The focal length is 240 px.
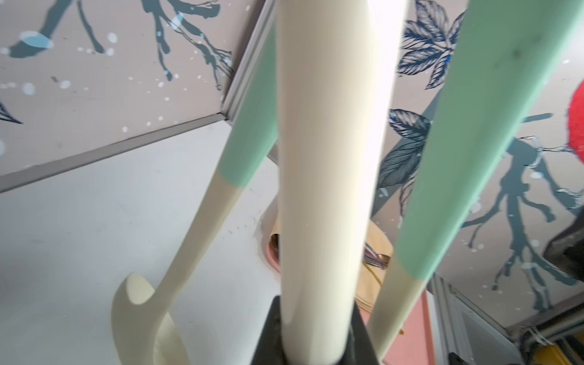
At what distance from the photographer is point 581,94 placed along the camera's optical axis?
418 millimetres

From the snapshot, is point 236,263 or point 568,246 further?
point 236,263

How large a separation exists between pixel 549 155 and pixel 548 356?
0.51 metres

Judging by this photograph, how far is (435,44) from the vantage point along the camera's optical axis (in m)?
0.48

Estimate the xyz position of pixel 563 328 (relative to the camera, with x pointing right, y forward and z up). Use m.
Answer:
(0.683, 0.572, -0.343)

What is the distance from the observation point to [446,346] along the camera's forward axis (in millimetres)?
514

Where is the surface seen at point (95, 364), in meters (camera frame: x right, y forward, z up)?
(-0.187, 0.256, -0.163)

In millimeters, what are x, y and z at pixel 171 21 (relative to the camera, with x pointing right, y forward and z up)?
(-210, 425, 266)

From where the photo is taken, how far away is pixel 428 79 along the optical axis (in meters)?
0.51

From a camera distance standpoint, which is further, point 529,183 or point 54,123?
point 529,183

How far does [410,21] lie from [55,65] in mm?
605

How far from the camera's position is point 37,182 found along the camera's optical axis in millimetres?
336

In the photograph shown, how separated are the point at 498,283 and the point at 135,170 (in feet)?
2.94

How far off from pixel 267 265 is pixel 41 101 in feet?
1.25

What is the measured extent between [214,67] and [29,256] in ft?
1.54

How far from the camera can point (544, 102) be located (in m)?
0.45

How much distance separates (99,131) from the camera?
430 millimetres

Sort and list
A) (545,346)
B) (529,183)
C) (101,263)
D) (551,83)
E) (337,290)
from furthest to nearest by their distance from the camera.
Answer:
(545,346) > (529,183) > (551,83) > (101,263) > (337,290)

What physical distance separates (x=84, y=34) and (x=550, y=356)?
1.17 m

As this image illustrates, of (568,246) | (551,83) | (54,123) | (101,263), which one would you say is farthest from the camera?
(551,83)

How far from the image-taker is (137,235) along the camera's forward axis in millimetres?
354

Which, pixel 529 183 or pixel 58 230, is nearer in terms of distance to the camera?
pixel 58 230

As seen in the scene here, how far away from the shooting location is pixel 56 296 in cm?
27.4
